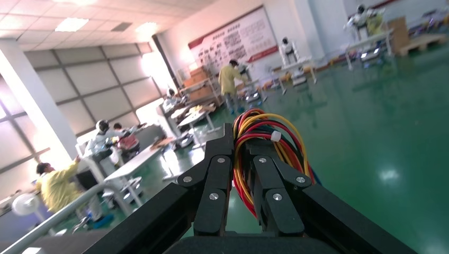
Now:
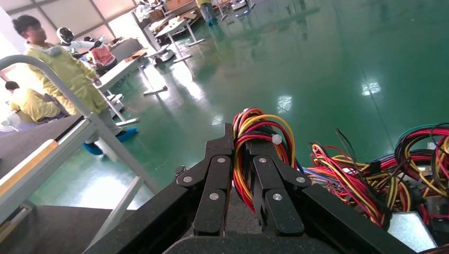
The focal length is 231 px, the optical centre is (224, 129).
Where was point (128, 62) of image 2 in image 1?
[152, 151]
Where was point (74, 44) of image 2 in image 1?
[109, 134]
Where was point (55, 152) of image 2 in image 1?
out of view
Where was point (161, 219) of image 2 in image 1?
on the gripper
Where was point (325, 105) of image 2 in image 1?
[346, 199]
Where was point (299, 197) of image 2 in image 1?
on the gripper
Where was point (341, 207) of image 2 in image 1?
on the gripper
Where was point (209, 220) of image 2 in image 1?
on the gripper
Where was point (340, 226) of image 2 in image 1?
on the gripper
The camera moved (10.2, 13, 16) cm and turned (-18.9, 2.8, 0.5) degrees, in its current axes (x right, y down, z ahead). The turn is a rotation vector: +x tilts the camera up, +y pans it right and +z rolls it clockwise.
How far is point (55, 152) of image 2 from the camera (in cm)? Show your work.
Same point in image 1: out of view, so can't triangulate
Estimated depth ≈ 66.5 cm
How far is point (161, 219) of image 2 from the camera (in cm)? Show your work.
Same point in image 1: it moves with the camera, so can't triangulate
Estimated depth ≈ 8.5 cm
